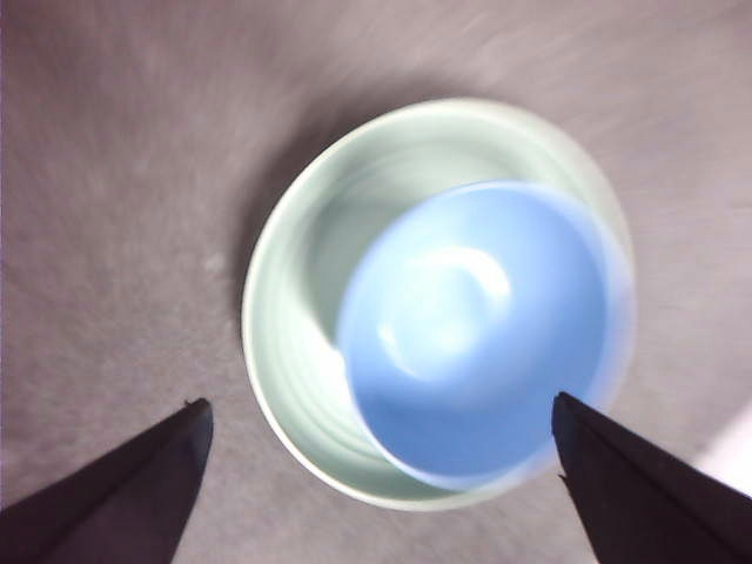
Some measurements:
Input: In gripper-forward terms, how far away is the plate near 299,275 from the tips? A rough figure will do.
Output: About 5 inches, forward only.
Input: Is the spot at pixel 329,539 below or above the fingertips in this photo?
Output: The spot at pixel 329,539 appears below the fingertips in the photo.
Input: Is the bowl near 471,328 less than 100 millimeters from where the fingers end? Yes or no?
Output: No.
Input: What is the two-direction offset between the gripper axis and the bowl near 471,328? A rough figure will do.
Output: It's 2 inches to the right and 2 inches down in the gripper's frame.
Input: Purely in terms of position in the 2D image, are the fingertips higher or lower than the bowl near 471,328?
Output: The fingertips are lower in the 2D image.
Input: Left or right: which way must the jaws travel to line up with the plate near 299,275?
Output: For the plate near 299,275, it's left.
